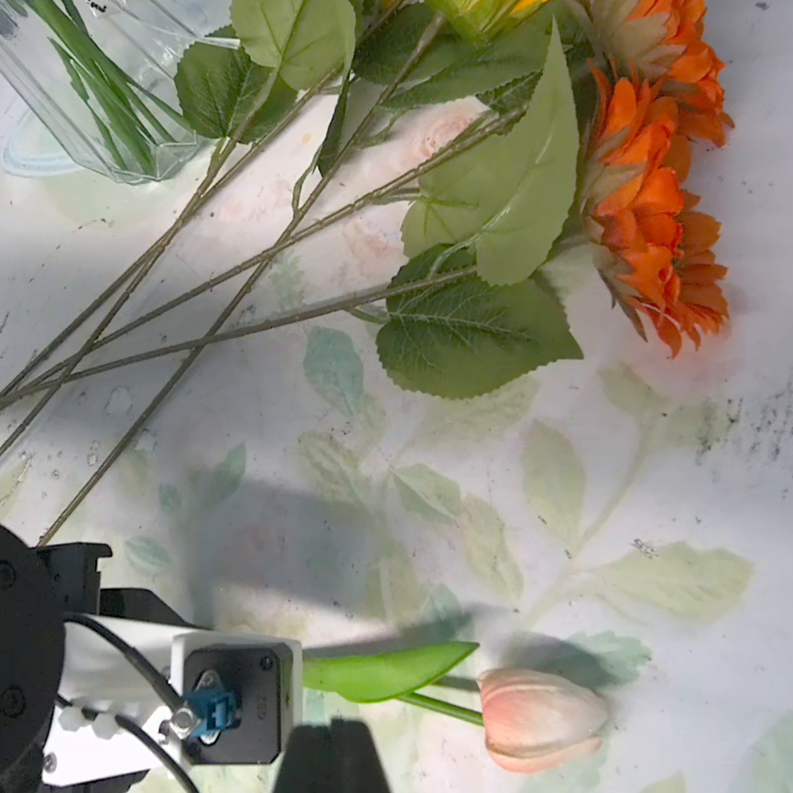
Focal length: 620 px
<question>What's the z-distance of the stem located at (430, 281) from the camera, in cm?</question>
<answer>Approx. 29.8 centimetres.</answer>
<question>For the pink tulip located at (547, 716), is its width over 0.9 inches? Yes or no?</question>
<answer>Yes.</answer>
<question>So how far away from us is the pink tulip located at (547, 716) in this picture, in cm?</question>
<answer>Approx. 23.3 centimetres.</answer>
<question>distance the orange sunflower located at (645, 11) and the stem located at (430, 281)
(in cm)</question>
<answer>Approx. 12.6 centimetres.</answer>
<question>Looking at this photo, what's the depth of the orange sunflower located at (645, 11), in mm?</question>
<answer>Approx. 229 millimetres.</answer>
